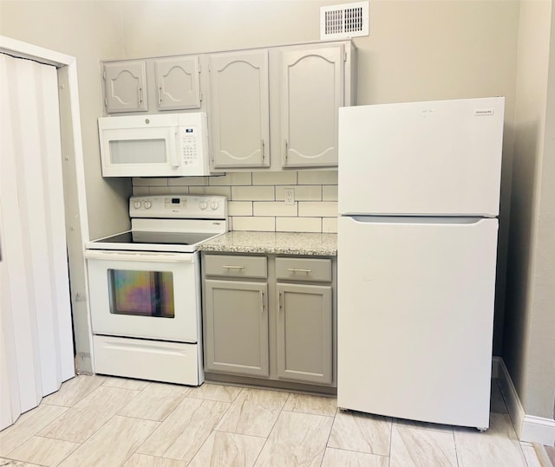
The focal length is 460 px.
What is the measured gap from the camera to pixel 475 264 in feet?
7.04

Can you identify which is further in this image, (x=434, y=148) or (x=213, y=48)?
(x=213, y=48)

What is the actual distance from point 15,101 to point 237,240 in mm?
1420

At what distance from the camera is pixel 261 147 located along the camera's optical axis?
2.81 meters

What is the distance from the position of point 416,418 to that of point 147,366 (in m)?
1.61

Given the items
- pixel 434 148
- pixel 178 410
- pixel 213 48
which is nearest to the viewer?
pixel 434 148

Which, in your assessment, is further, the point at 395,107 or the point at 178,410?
the point at 178,410

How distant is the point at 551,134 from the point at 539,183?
8.5 inches

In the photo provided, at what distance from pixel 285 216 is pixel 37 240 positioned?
4.99ft

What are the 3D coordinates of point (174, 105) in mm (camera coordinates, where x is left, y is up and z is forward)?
(654, 816, 2918)

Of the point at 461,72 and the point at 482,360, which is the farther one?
the point at 461,72

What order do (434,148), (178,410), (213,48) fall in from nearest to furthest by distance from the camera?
(434,148) < (178,410) < (213,48)

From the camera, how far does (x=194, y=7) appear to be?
10.2ft

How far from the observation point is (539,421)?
85.2 inches

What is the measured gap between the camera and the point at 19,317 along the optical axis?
249 cm

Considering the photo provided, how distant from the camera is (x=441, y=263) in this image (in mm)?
2176

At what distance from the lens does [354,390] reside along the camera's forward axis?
240 centimetres

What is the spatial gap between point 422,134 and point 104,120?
201cm

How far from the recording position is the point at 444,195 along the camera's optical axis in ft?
7.01

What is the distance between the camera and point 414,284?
222cm

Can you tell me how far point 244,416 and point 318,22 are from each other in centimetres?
242

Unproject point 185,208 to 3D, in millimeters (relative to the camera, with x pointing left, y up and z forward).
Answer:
(650, 177, 3230)

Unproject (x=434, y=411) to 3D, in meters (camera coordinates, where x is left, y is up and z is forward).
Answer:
(-0.78, -0.89, 2.28)
